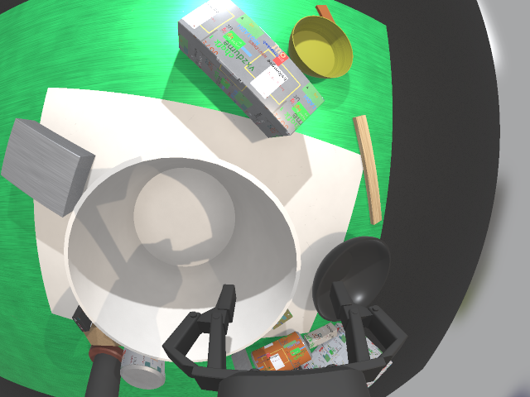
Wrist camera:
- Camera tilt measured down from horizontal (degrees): 67
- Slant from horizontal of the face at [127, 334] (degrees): 88
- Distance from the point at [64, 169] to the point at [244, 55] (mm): 250
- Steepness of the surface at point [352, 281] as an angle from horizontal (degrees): 41
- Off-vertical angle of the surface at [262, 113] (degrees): 0
